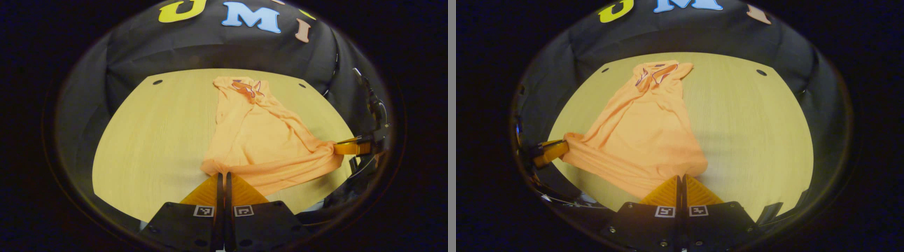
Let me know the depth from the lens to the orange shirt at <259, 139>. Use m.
0.270
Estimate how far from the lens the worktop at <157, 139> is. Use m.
0.259
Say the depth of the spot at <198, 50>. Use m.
0.504
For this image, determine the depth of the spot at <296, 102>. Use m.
0.407
